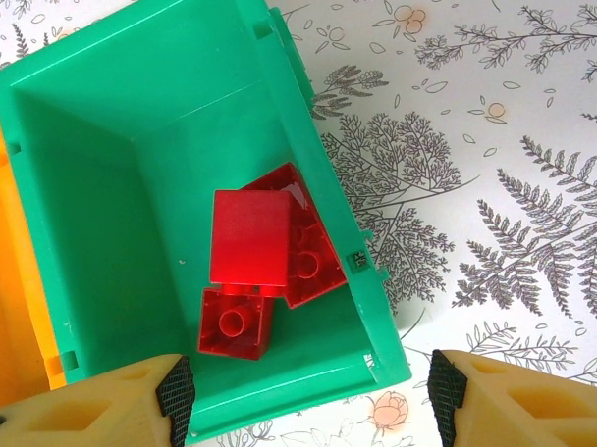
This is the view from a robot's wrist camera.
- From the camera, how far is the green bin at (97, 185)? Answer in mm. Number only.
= 188
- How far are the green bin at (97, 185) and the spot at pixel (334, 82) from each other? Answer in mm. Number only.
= 133
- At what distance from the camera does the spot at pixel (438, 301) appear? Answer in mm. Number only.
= 191
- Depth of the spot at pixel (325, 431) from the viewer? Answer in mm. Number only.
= 200
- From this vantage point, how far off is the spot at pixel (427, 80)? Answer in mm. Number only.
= 199
